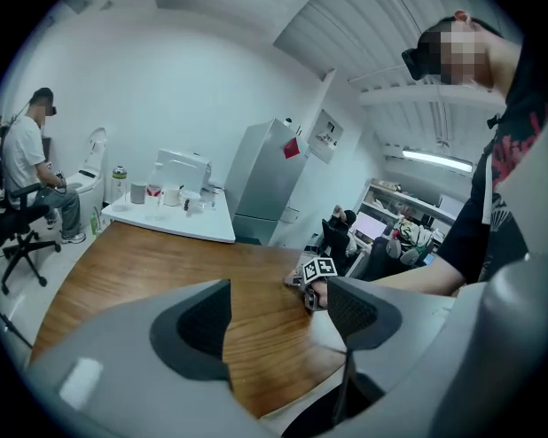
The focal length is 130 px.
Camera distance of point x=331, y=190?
2.06 m.
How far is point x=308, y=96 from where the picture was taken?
1.38 m.
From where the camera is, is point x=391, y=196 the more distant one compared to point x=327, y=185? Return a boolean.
True
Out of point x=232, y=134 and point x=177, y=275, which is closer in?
Point x=177, y=275.
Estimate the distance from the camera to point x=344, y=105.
1.44 m.
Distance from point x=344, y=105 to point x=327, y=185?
1.26 m.
